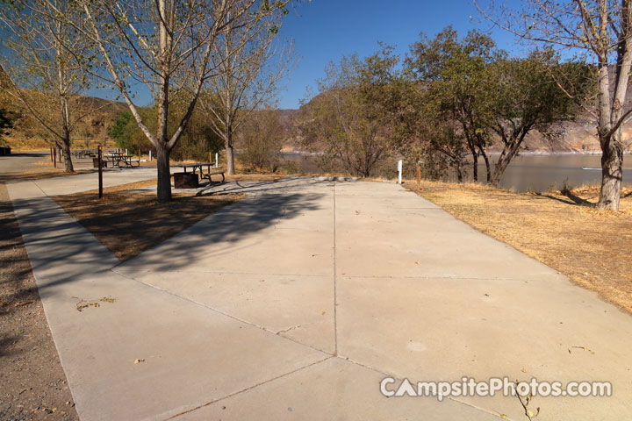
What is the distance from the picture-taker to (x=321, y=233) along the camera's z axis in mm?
6648

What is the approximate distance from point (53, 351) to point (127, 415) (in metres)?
1.09

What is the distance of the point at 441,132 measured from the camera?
61.3ft

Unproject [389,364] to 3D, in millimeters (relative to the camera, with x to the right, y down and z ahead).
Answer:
(515, 1083, 2727)

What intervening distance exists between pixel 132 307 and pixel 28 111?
18.4 m

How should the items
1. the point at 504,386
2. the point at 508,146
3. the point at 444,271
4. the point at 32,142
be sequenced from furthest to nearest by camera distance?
the point at 32,142 → the point at 508,146 → the point at 444,271 → the point at 504,386

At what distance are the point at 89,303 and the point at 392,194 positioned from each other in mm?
9441

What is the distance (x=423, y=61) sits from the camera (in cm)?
1911

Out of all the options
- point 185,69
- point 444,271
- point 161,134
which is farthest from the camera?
point 185,69

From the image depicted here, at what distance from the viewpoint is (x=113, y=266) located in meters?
4.79

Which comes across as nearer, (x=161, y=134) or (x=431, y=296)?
(x=431, y=296)

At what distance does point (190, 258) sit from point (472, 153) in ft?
58.7

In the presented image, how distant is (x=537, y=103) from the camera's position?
15906 mm

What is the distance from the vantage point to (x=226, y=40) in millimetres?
15602

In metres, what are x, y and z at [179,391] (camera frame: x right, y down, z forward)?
(-0.86, 1.14, 2.43)

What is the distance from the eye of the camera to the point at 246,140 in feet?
75.0

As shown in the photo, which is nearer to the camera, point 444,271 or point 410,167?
point 444,271

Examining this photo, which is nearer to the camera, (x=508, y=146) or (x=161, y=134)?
(x=161, y=134)

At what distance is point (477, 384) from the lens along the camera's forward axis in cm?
252

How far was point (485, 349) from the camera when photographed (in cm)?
292

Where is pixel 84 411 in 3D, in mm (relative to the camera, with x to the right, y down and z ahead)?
(-1338, 1165, 2242)

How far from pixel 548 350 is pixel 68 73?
20.3 meters

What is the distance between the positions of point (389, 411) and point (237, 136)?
72.7 ft
